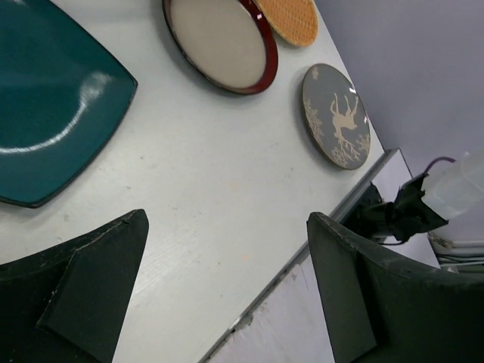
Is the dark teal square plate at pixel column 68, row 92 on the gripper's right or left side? Easy: left.
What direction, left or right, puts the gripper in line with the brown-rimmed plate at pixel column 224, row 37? It's left for the brown-rimmed plate at pixel column 224, row 37.
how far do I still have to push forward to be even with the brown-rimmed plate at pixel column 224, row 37 Roughly 373 millimeters.
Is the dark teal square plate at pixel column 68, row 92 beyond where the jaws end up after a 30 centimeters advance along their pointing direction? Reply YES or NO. NO
